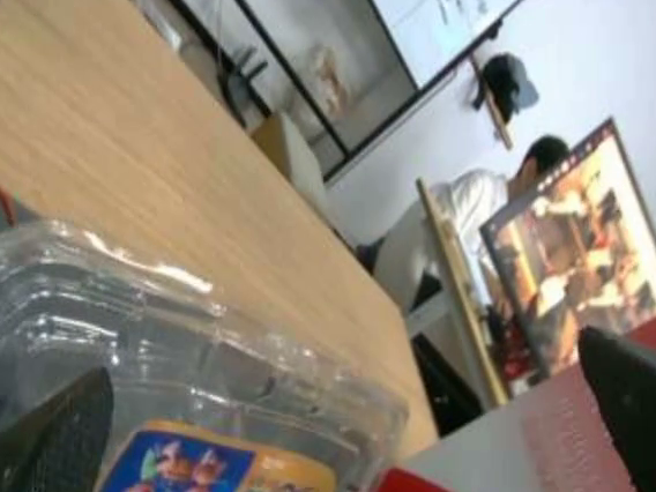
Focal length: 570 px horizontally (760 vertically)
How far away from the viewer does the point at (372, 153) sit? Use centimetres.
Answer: 330.0cm
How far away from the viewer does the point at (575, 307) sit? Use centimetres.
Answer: 145.8cm
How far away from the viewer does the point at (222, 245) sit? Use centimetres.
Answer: 44.2cm
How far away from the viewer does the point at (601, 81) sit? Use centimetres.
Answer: 324.2cm
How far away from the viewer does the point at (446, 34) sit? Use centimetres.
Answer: 294.9cm
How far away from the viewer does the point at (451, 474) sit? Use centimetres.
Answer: 39.3cm
